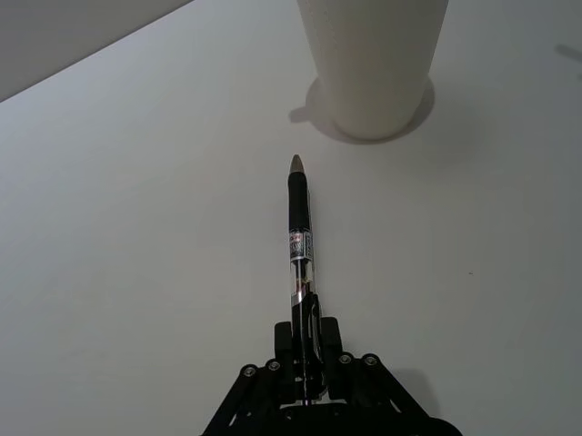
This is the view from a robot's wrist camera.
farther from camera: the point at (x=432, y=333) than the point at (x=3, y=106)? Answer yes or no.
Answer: no
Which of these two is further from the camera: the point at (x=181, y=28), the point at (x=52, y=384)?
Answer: the point at (x=181, y=28)
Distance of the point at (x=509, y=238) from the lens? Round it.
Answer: 0.20 metres
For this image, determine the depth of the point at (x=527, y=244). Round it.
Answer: 0.20 metres
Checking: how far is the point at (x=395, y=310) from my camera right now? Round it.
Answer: 0.19 metres
